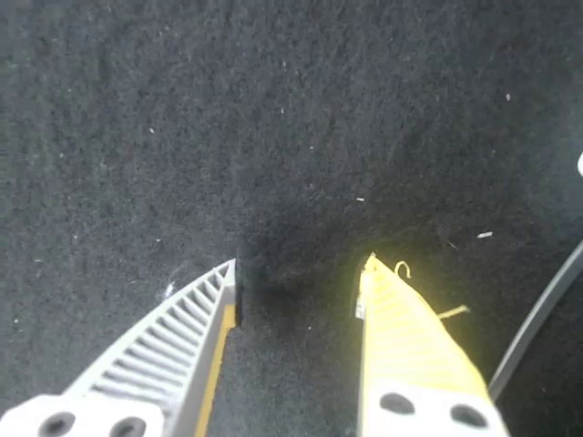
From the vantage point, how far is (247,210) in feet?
0.435

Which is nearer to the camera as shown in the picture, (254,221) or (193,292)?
(193,292)

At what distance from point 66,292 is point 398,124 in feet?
0.401

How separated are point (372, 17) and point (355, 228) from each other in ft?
0.210

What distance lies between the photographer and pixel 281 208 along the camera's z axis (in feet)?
0.431

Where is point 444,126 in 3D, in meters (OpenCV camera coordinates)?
(0.049, -0.026, 0.124)

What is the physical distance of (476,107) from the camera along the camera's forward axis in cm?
12.3

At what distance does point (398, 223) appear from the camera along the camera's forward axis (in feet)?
0.417

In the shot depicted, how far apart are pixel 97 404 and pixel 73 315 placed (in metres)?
0.081

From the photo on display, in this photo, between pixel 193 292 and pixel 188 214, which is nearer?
pixel 193 292

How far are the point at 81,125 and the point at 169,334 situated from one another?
0.084m

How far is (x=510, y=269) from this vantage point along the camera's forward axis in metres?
0.123

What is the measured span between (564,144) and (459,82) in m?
0.035

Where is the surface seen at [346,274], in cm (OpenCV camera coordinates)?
(2.0, 1.9, 12.9)

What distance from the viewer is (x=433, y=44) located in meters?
0.124

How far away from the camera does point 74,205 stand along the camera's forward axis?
5.53 inches

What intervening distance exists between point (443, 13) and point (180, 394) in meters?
0.123

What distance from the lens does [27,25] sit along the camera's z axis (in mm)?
141

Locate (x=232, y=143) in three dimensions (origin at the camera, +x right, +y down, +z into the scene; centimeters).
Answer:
(-1.5, -2.2, 13.2)

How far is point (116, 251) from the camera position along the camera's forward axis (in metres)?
0.139

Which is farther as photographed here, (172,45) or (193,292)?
(172,45)
